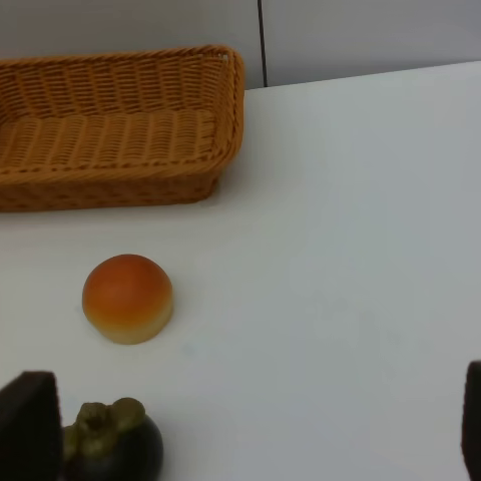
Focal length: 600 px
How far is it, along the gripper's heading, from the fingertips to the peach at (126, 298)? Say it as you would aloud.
Eleven inches
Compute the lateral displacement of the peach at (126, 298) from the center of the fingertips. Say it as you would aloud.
Three inches to the left
